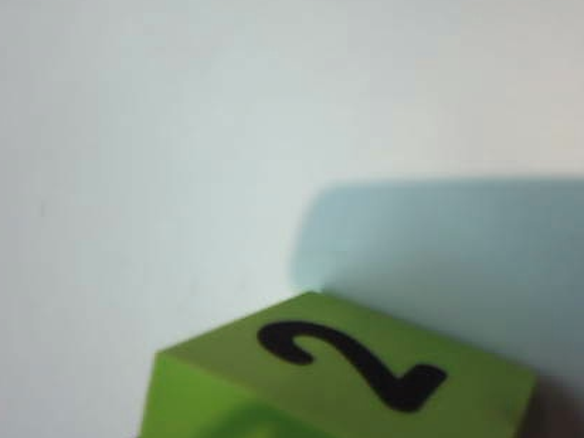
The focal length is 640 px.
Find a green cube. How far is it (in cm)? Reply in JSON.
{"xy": [318, 421], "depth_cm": 7.9}
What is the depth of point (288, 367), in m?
0.09
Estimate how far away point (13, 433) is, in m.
0.16
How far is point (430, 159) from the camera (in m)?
0.13
